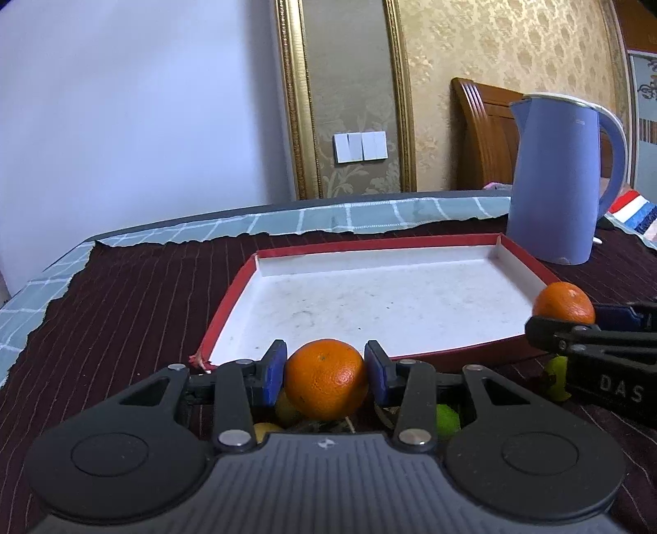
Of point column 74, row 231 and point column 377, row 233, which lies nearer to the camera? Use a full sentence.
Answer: Of the two, point column 74, row 231 and point column 377, row 233, the one nearest the camera is point column 377, row 233.
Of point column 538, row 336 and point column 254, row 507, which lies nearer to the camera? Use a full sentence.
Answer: Of the two, point column 538, row 336 and point column 254, row 507, the one nearest the camera is point column 254, row 507.
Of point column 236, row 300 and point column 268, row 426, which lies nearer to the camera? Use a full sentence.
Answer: Of the two, point column 236, row 300 and point column 268, row 426, the one nearest the camera is point column 268, row 426.
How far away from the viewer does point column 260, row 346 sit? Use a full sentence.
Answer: The distance from the camera to point column 260, row 346 is 0.261 m.
